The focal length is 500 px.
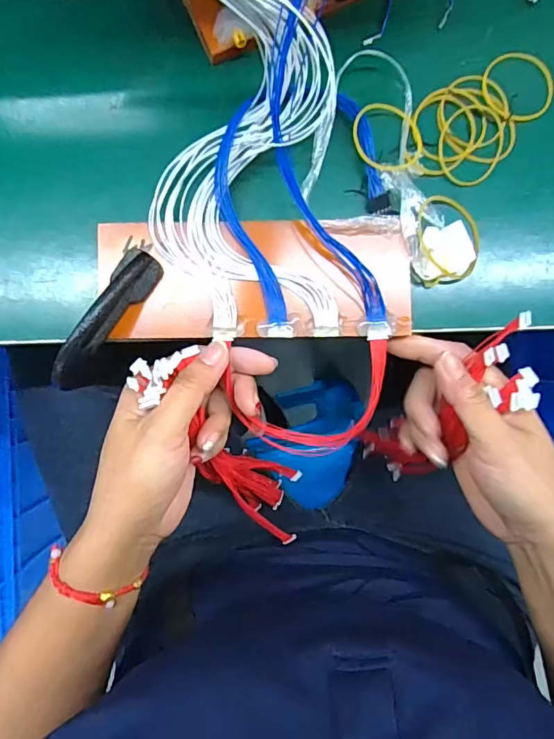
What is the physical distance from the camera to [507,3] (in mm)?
313

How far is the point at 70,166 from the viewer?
323mm

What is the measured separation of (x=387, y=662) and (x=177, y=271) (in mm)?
245

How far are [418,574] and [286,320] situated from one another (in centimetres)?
24.8

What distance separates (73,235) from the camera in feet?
1.058

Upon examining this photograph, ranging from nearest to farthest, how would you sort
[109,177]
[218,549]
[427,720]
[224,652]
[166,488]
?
1. [427,720]
2. [224,652]
3. [166,488]
4. [109,177]
5. [218,549]

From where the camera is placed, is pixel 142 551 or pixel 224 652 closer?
pixel 224 652

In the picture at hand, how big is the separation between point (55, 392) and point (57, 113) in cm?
24.4

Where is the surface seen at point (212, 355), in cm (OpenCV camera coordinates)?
(-3.9, -0.9, 29.9)

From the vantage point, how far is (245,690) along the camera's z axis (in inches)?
8.85

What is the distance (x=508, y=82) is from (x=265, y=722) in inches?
14.90

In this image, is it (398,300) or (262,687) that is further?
(398,300)

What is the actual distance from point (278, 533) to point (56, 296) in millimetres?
254

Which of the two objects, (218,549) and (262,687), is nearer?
(262,687)

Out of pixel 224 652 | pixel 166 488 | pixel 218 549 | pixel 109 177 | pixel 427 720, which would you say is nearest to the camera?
pixel 427 720

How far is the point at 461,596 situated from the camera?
0.393m

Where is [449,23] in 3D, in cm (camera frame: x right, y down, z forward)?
(11.0, -21.9, 31.6)

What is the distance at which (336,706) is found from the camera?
0.220 m

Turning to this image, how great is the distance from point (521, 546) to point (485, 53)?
0.315 metres

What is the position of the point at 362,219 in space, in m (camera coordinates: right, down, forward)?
(0.051, -0.090, 0.298)

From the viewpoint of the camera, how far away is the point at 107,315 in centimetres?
30.5

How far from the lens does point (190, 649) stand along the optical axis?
26.2 cm

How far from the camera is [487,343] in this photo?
0.303m
